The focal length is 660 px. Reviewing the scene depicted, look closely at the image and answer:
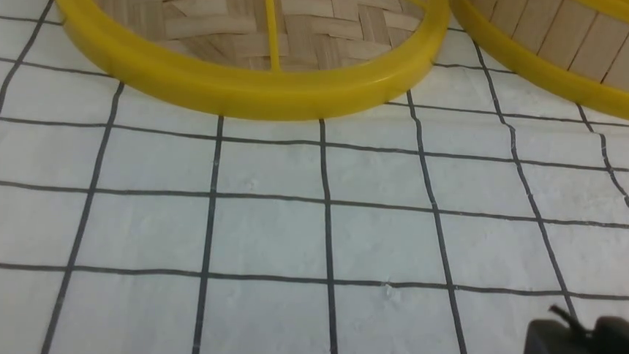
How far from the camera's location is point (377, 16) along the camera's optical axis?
353 millimetres

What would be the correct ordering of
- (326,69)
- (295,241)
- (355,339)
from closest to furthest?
1. (355,339)
2. (295,241)
3. (326,69)

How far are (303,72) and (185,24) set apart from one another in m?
0.06

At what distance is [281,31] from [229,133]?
6.0 centimetres

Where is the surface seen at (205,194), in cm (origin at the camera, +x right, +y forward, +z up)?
(-4.5, 27.3, -0.7)

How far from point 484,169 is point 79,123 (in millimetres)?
186

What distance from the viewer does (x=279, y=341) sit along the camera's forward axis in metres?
0.23

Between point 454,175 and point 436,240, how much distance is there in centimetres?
4.4

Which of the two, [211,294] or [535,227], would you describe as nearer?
[211,294]

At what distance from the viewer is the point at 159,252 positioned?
0.25 meters

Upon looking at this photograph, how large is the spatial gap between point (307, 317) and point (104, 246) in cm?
8.0

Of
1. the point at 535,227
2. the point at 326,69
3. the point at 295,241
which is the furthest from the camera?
the point at 326,69

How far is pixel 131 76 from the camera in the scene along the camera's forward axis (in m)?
0.31

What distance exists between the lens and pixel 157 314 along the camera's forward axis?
22.9 cm

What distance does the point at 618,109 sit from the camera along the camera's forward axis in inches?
14.21

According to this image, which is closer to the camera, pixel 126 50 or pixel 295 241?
pixel 295 241

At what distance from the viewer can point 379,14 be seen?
35.5 cm

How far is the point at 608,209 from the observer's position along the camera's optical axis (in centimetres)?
30.7

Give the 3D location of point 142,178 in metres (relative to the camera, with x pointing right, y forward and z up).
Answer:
(-0.071, 0.274, -0.001)

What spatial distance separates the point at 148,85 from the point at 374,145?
109 mm

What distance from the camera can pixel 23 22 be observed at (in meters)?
0.34

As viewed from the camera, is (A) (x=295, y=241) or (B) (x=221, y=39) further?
(B) (x=221, y=39)

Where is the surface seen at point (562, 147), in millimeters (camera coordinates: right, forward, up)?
(126, 336, 15)
